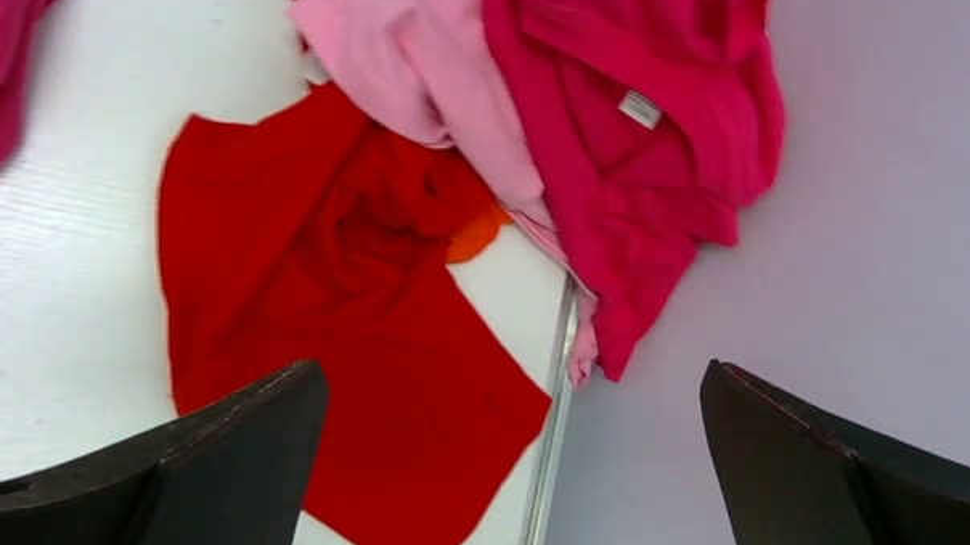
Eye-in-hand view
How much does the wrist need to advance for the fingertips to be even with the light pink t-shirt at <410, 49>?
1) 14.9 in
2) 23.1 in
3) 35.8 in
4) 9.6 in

4) 9.6 in

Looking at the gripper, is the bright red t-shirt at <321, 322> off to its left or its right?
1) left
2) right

1) left

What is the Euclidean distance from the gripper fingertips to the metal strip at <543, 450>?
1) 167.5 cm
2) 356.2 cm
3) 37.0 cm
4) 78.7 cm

3) 37.0 cm

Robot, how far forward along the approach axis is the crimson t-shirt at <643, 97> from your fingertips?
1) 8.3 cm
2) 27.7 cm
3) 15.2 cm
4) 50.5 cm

2) 27.7 cm

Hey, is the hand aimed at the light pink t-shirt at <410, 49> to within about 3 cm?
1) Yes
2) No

2) No

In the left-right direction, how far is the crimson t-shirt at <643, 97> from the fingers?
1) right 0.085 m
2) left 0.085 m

1) right 0.085 m

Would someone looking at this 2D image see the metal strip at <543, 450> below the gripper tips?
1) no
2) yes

2) yes

